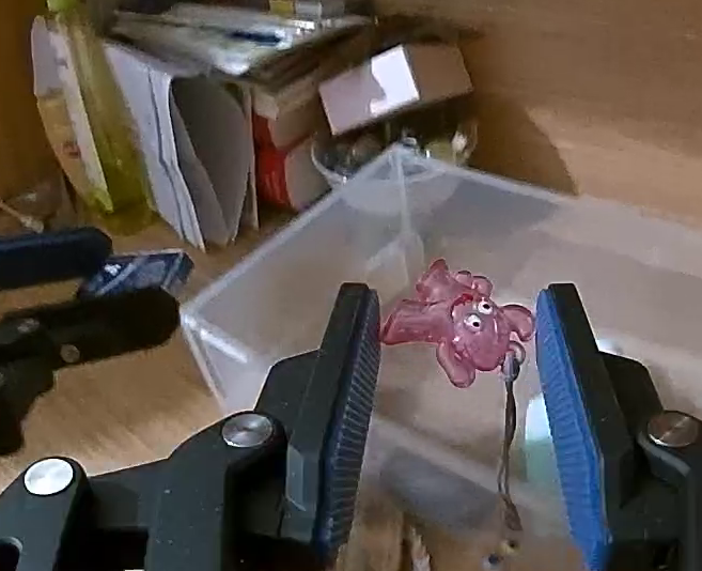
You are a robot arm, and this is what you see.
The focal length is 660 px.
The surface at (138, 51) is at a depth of 15.8 in.
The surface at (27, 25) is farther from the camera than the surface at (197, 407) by 6.0 in.
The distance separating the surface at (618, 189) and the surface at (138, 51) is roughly 13.1 in.
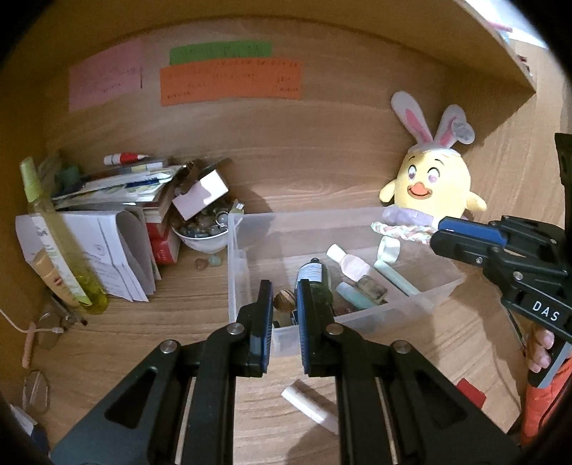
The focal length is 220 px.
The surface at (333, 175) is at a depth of 15.1 in.
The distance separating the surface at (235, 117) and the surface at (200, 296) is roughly 10.0 in.
